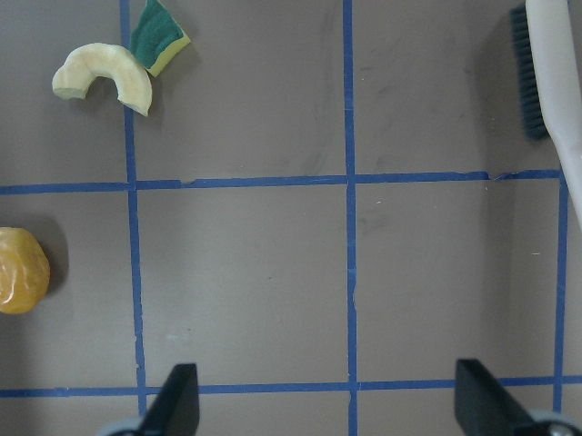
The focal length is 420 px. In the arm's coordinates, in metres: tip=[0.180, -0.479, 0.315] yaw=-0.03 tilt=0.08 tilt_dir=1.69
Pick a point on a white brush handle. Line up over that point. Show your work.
White brush handle: at (548, 15)
Spot straight below the gripper: (308, 265)
Gap right in the picture ≈ 0.237 m
Gap up in the picture ≈ 0.248 m
Picture right, in the arm's axes = (cos(yaw), sin(yaw)) = (cos(-0.03), sin(-0.03)) = (1.000, -0.030)
Picture up, in the arm's axes = (-sin(yaw), cos(yaw)) = (0.030, 1.000)
Move = gap right · picture right + gap up · picture up = 0.237 · (1.000, -0.030) + 0.248 · (0.030, 1.000) = (0.244, 0.241) m
Goal = tip + move = (0.180, -0.479) + (0.244, 0.241) = (0.424, -0.238) m
Distance to move = √(0.244² + 0.241²) = 0.343 m
Already lined up (within 0.02 m)? 0.343 ≥ 0.02, so no
